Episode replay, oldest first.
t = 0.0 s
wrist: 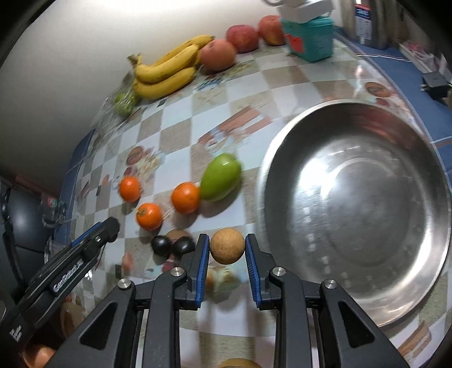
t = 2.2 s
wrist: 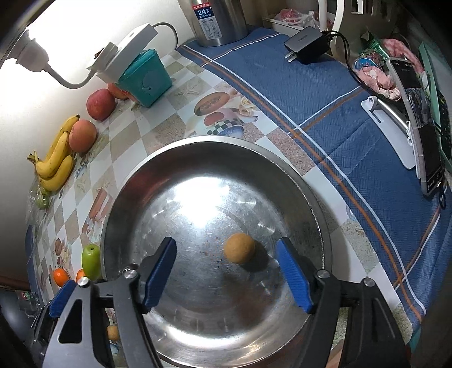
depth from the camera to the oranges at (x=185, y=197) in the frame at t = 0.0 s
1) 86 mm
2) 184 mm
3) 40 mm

2)

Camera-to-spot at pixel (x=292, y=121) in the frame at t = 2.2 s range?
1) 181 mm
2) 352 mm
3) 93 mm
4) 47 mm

1)

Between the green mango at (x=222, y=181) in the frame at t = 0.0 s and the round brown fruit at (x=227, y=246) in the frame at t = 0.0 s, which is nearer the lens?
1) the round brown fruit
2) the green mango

1)

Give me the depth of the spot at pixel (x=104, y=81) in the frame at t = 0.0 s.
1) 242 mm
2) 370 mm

2)

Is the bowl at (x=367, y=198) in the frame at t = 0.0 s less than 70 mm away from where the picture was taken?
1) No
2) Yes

1)

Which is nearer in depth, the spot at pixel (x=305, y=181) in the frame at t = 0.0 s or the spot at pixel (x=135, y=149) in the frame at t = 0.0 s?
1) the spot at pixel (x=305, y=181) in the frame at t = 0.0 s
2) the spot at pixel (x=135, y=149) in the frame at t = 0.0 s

1)

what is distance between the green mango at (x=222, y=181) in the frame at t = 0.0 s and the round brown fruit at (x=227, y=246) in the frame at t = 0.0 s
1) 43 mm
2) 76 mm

2)

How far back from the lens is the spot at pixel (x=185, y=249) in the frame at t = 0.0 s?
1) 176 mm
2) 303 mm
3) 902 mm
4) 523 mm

1)

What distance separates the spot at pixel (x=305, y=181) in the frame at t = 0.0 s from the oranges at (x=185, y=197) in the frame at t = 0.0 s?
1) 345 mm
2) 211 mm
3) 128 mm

3)

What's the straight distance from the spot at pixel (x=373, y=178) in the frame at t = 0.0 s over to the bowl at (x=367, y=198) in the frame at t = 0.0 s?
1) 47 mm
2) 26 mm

2)

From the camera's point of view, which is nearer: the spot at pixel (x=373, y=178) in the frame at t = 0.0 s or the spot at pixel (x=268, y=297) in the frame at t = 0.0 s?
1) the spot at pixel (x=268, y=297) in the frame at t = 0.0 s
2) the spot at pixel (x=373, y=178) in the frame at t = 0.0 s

1)

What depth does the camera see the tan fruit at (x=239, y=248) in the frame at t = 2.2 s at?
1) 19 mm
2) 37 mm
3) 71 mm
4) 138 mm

4)

